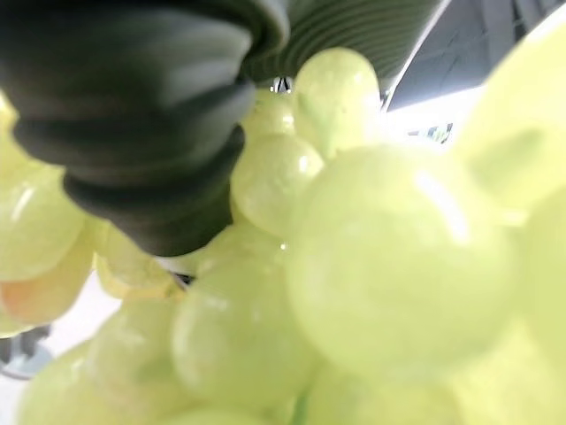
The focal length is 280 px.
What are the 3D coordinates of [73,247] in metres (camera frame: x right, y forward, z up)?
(-0.055, 0.078, -0.006)

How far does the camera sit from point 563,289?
50 millimetres

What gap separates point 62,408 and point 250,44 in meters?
0.088

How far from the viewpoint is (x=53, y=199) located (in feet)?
0.227

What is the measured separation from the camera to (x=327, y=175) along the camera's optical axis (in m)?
0.064

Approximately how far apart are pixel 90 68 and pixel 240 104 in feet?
0.084

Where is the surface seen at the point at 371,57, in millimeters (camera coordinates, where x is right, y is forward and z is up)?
(25, 69, 41)

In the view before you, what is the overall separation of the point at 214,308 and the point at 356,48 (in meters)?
0.069

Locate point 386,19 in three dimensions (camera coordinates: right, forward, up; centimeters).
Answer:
(2.5, 6.1, 4.5)

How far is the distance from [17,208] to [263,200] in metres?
0.058

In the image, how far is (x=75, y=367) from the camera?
0.216 feet

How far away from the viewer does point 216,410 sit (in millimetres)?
59

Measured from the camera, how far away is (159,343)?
0.064 metres

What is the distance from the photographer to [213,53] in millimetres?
48

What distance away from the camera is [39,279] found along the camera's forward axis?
75 millimetres

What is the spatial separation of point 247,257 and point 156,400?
3.6 centimetres

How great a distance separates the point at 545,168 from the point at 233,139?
0.065 metres

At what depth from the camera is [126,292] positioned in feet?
0.258
